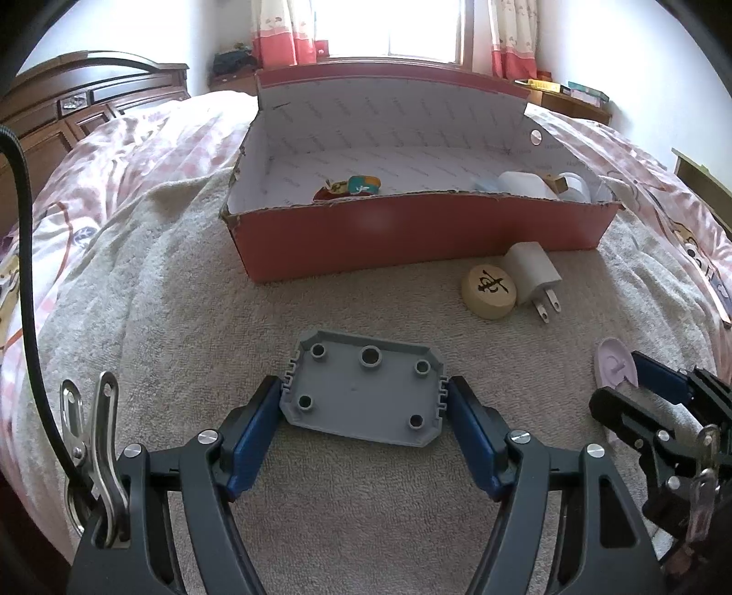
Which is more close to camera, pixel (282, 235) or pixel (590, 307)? pixel (282, 235)
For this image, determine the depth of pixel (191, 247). 0.170 meters
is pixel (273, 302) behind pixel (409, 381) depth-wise yes
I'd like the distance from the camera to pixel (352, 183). 0.186 meters
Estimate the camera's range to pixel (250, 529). 0.080 meters
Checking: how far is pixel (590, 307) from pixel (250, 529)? 0.227 meters
